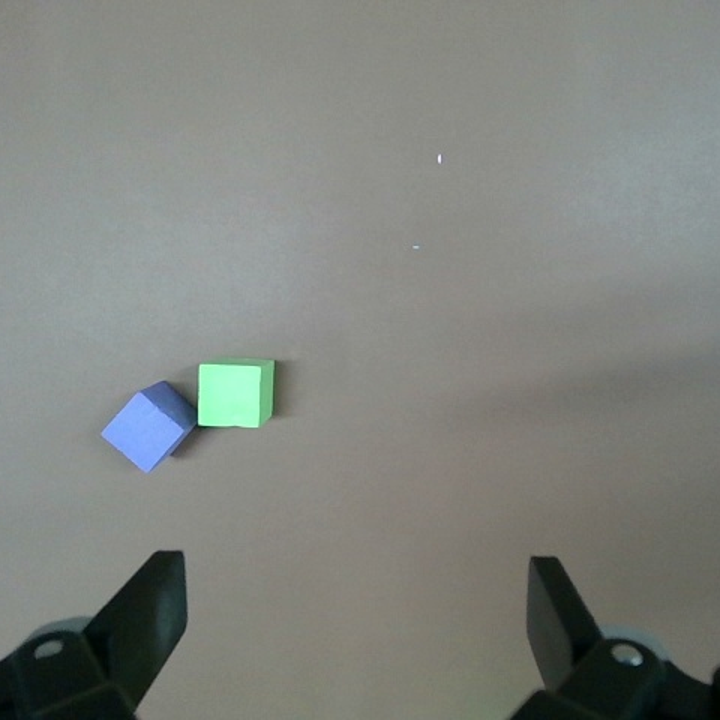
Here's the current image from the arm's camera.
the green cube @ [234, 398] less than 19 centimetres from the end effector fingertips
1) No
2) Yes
1

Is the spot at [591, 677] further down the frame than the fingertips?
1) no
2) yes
2

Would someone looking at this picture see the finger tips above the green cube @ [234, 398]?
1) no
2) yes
1

